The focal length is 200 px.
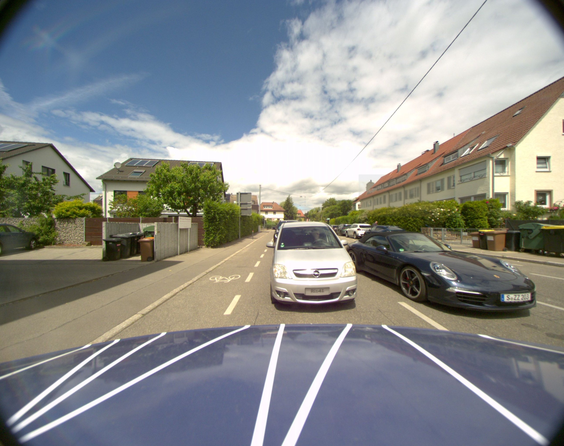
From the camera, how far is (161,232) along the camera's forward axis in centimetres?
861

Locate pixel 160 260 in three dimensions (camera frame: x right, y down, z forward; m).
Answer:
(-5.30, 1.50, 8.55)

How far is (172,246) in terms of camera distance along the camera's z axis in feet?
30.9

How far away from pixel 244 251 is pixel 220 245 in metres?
2.68

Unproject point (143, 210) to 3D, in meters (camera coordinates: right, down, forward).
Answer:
(-12.51, -1.30, 17.81)

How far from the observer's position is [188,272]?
23.1 ft

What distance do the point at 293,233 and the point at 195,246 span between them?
29.3 feet

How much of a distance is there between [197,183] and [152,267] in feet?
23.4

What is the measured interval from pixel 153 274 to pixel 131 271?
861mm

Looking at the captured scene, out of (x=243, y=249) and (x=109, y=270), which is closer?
(x=109, y=270)

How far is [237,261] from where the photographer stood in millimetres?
9161

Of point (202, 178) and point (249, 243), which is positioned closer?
point (202, 178)

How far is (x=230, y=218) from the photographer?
49.9 feet

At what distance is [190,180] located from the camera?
12.3 metres

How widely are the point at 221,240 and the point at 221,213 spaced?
197 centimetres

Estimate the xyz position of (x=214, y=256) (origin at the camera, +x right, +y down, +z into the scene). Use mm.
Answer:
(-3632, 1637, 10476)

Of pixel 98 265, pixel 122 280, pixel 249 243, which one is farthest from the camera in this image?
pixel 249 243

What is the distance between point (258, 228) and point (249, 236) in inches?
419

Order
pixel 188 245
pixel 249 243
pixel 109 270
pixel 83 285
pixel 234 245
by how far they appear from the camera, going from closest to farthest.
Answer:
pixel 83 285 < pixel 109 270 < pixel 188 245 < pixel 234 245 < pixel 249 243

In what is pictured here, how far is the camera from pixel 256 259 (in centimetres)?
969

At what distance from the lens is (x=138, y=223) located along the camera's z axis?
12.7 m

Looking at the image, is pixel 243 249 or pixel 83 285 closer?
pixel 83 285

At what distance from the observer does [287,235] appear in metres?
4.82
